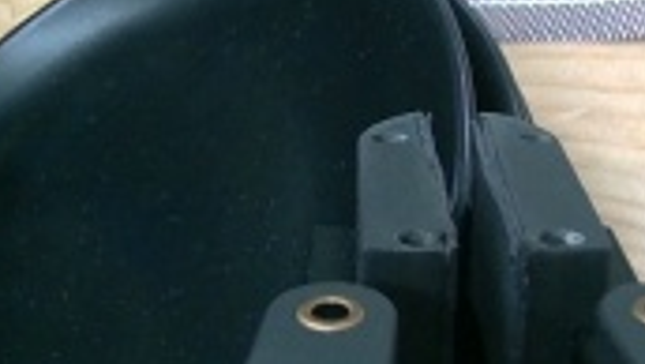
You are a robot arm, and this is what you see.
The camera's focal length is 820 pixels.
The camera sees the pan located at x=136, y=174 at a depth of 219 mm.
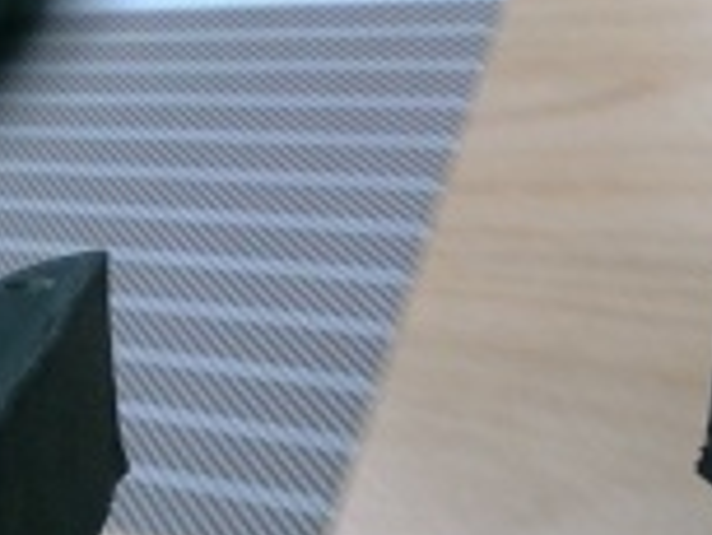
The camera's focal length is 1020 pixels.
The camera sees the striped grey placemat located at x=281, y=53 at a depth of 266 mm.
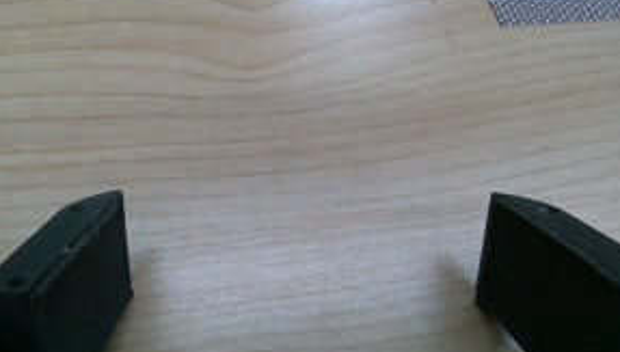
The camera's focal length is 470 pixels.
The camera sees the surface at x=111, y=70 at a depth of 132 mm.
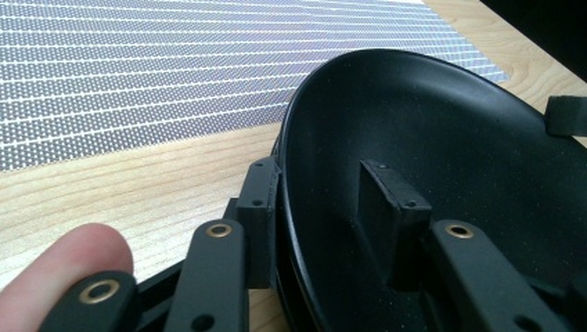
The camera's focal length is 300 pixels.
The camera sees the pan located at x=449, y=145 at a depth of 187 mm.
